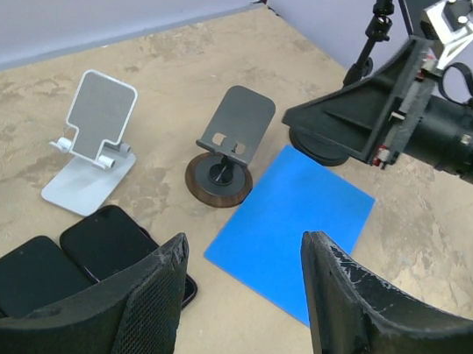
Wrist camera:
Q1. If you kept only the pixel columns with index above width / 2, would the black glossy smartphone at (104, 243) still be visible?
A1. No.

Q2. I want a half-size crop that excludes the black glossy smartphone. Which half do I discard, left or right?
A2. Left.

